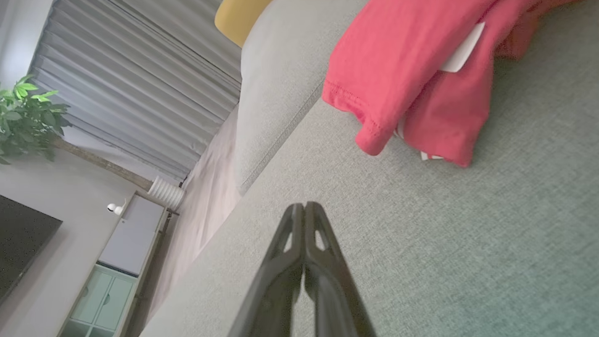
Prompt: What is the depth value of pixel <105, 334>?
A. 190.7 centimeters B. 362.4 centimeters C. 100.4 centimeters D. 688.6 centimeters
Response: A

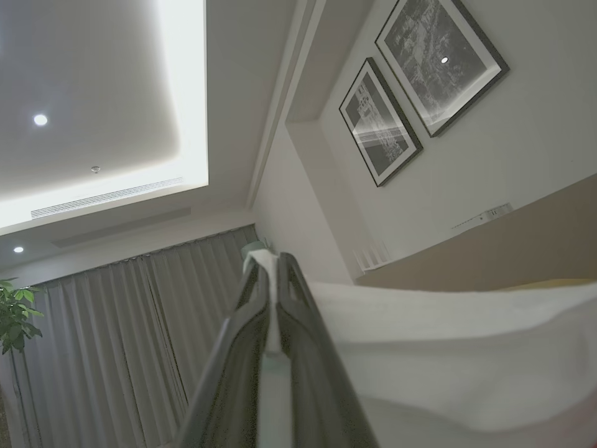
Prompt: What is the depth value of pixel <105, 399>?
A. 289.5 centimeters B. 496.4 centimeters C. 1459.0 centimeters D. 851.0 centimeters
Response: A

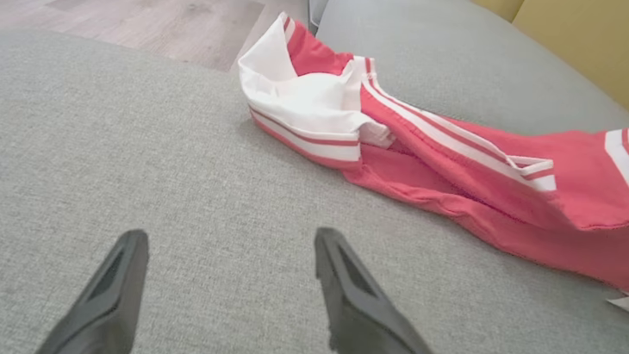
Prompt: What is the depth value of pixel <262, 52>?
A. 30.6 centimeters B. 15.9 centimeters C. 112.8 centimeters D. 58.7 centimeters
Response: A

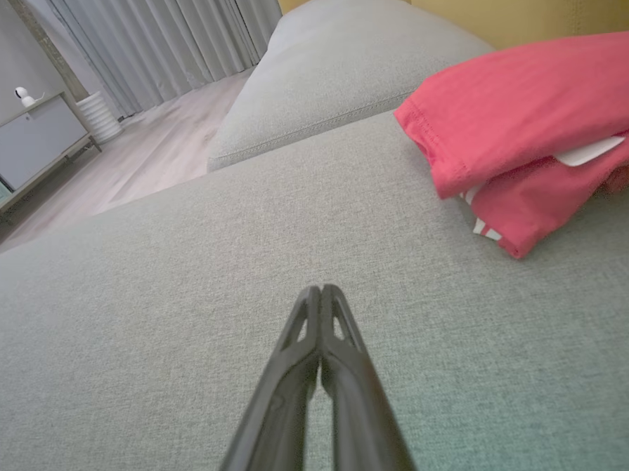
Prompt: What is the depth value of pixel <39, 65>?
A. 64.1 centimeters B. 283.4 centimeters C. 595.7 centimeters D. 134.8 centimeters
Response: B

